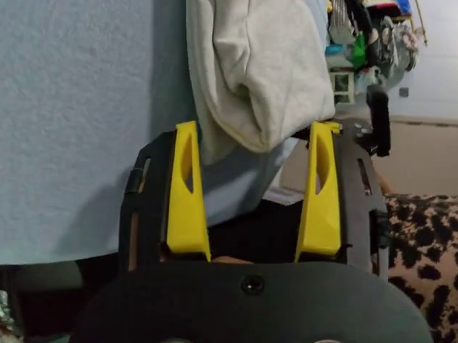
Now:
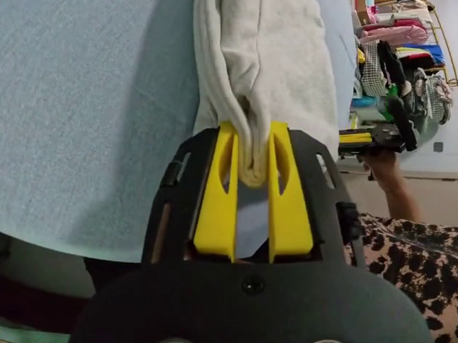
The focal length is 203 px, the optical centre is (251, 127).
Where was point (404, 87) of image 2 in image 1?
[371, 35]
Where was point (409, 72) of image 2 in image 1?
[376, 21]
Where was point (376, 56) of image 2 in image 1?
[344, 5]
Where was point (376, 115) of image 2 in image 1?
[344, 62]
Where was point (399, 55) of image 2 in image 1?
[366, 4]
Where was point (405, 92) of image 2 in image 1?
[372, 40]
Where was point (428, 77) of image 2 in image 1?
[395, 26]
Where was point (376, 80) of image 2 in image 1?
[344, 28]
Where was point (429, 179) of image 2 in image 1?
[396, 122]
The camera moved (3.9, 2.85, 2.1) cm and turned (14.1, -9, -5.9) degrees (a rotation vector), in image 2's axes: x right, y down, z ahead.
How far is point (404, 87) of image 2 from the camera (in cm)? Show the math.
Match in image 1: (371, 35)
Lens distortion: too large to triangulate
Estimated depth ≈ 174.5 cm
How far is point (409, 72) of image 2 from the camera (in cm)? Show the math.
Match in image 1: (376, 21)
Lens distortion: too large to triangulate
Estimated depth ≈ 182.8 cm
